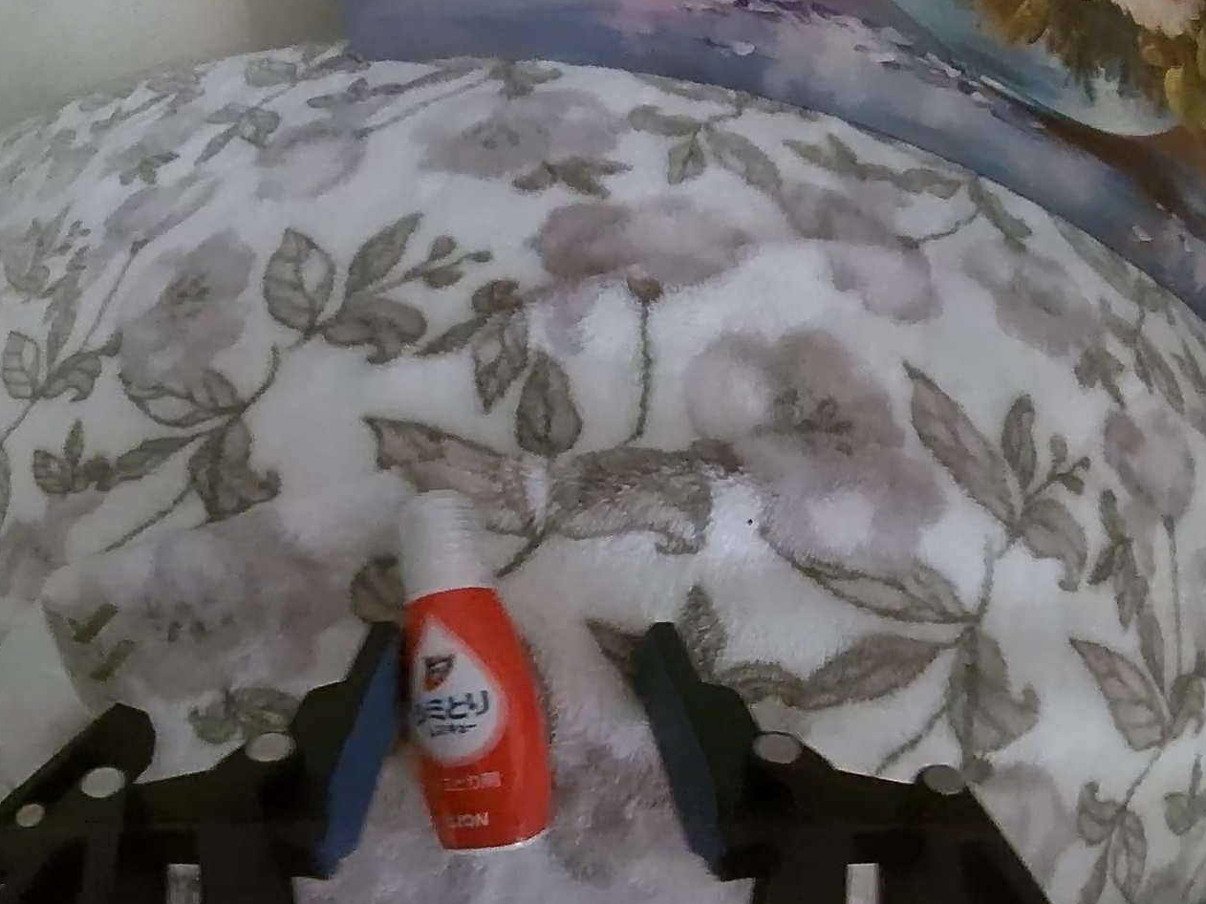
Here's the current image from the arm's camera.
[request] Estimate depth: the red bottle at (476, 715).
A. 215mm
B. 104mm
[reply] B.
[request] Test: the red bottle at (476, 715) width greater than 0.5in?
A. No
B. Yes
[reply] B.
